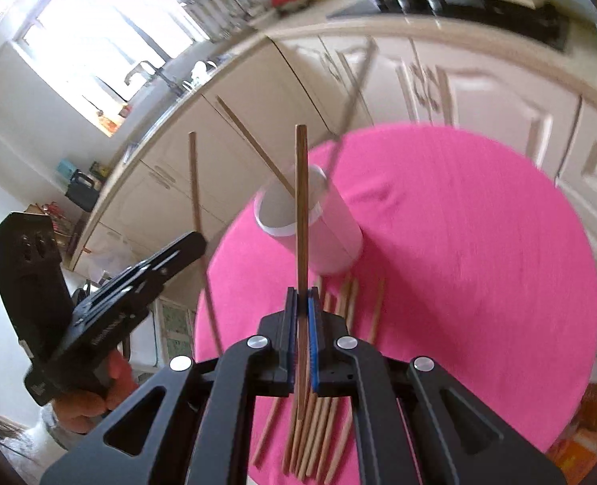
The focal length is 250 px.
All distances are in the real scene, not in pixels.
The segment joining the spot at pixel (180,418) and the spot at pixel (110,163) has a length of 185.1 cm.
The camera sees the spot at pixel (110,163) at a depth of 127.2 cm.
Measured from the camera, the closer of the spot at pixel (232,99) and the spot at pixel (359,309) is the spot at pixel (359,309).
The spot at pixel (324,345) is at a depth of 8.1 cm.
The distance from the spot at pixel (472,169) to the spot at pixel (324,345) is 29.8 cm.
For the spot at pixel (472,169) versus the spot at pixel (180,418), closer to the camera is the spot at pixel (180,418).
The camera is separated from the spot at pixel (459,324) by 19.3 cm.
